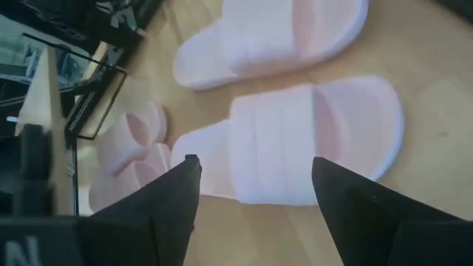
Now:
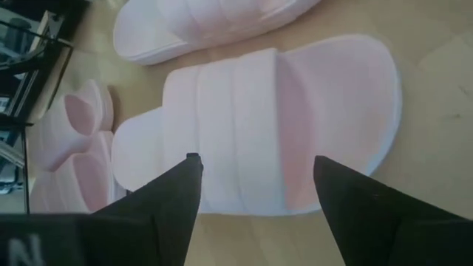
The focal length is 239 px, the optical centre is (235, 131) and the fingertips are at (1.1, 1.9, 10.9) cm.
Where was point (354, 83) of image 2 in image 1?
[368, 110]
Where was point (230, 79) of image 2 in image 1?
[280, 105]
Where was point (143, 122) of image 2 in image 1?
[199, 136]
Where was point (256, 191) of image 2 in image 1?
[298, 185]
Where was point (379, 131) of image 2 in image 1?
[386, 144]
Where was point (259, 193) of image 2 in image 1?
[300, 187]
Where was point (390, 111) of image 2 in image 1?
[394, 130]
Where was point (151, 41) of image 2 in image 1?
[206, 72]
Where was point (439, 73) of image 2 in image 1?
[431, 104]
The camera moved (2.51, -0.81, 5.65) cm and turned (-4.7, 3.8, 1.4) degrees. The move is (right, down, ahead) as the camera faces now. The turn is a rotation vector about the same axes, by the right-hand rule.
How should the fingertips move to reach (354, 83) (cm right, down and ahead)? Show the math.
Match in image 1: (368, 110)
Lens distortion: small
Corrected for the turn = (368, 110) rotated by (4.7, -3.8, -1.4) degrees = (348, 88)
Parallax in x = 348 - 354 = -6 px, too small to triangulate
Depth by eye: about 12.9 cm
Right of the camera = (x - centre x) * depth / focal length = (354 - 235) * 12.9 / 239 = 6.4 cm
Down from the camera = (y - centre y) * depth / focal length = (83 - 131) * 12.9 / 239 = -2.6 cm
From the fingertips = (right, down, depth) - fingertips = (6.4, -2.6, 12.9) - (1.1, 1.9, 10.9) = (5.3, -4.5, 2.0) cm
Between the fingers? no
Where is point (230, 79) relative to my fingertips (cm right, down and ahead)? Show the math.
Match in image 1: (280, 105)
Lens distortion: small
Corrected for the turn = (280, 105) rotated by (4.7, -3.8, -1.4) degrees = (263, 84)
Parallax in x = 263 - 230 = 33 px
Pixels from centre = 263 - 235 = 28 px
Depth = (focal length * move right - pixels from centre * move ahead) / parallax = (239 * 2.51 - 28 * 5.65) / 33 = (599.89 - 158.2) / 33 = 441.69 / 33 = 13.4 cm
Right of the camera = (x - centre x) * depth / focal length = (230 - 235) * 13.4 / 239 = -0.3 cm
Down from the camera = (y - centre y) * depth / focal length = (79 - 131) * 13.4 / 239 = -2.9 cm
From the fingertips = (right, down, depth) - fingertips = (-0.3, -2.9, 13.4) - (1.1, 1.9, 10.9) = (-1.4, -4.8, 2.5) cm
Between the fingers? no
